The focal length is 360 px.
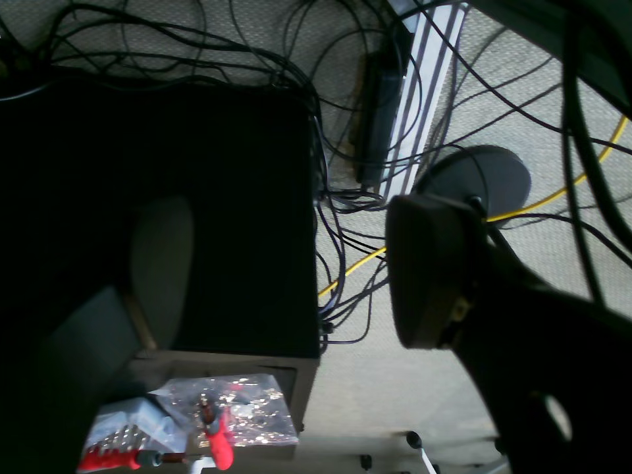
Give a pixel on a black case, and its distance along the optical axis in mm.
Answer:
(100, 198), 348 mm

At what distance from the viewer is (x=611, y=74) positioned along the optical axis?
0.19 meters

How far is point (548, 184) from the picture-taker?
73.3cm

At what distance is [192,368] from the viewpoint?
0.25 meters

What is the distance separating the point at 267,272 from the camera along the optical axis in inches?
11.71

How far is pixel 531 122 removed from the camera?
2.135ft

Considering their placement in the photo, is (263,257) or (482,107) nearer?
(263,257)

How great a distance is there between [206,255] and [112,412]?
0.15m

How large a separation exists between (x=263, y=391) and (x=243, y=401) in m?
0.02

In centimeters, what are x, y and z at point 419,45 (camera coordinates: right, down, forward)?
(14.6, -27.0, 51.4)

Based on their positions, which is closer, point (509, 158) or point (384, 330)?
point (509, 158)

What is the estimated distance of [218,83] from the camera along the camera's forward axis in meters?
0.57

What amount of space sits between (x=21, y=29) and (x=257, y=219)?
1.721 feet

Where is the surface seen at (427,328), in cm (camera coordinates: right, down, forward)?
(2.6, 2.1, 8.5)

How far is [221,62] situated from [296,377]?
49.7 centimetres

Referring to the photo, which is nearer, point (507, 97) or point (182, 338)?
point (182, 338)

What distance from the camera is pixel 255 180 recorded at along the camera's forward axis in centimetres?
39.2

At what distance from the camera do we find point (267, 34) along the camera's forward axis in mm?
534
